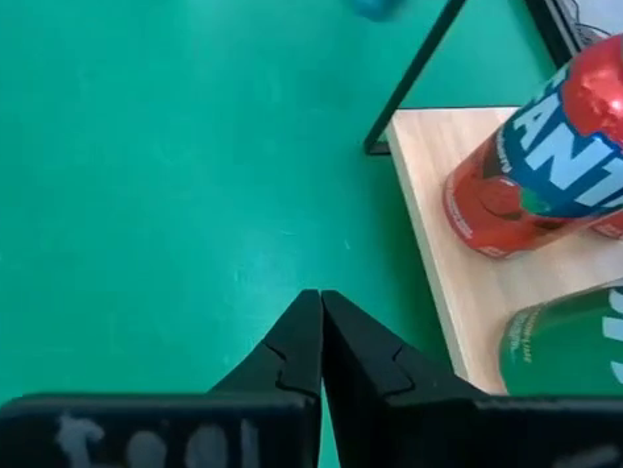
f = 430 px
Looking at this photo, what's the depth of the spot at column 611, row 106?

Approx. 16.2 cm

Now find how far the spot at column 611, row 106 is from the spot at column 183, row 94.

Approx. 25.2 cm

Which object, the spot at column 506, row 294 or the spot at column 595, row 57, has more distance to the camera?

The spot at column 506, row 294

how far away is the spot at column 183, row 94 from the camera in this shot

Approx. 30.3 cm

I want to know how far the spot at column 343, row 183 is from the camera.

Approx. 31.0 cm

How far is the spot at column 244, row 223 from where the picture was taken?

Approx. 27.9 cm

Quick one: depth of the spot at column 241, row 260?

Approx. 26.9 cm

